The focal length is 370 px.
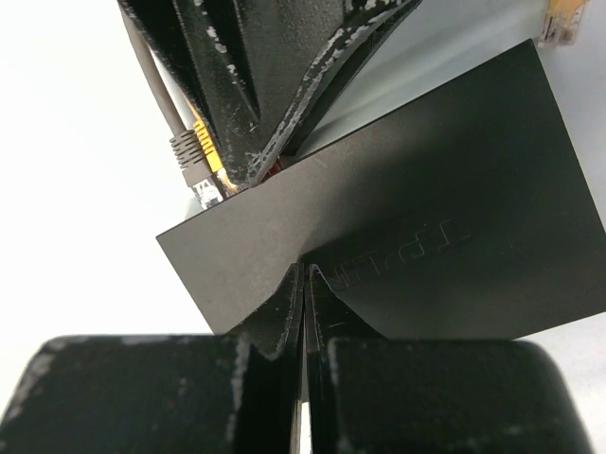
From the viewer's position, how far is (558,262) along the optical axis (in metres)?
0.130

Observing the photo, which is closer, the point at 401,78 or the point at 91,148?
the point at 401,78

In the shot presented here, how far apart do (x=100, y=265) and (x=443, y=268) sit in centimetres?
17.2

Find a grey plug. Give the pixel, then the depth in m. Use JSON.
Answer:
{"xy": [190, 151], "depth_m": 0.153}

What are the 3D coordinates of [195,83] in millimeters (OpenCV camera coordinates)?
(-33, -43, 109)

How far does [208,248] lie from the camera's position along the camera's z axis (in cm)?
15.4

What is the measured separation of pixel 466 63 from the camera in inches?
5.42

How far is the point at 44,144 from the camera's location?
7.22 inches

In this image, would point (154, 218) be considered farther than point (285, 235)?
Yes

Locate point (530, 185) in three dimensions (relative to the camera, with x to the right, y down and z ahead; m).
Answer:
(0.075, -0.015, 0.124)

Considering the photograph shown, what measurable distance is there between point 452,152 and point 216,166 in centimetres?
9.1

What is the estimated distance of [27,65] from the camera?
173 mm

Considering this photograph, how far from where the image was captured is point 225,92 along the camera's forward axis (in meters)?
0.107

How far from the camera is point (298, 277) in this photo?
128mm

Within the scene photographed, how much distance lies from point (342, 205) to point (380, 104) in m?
0.045

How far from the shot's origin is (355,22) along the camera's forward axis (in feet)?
0.251

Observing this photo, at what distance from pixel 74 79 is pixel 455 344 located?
0.656 ft

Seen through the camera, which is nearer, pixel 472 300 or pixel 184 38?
pixel 184 38
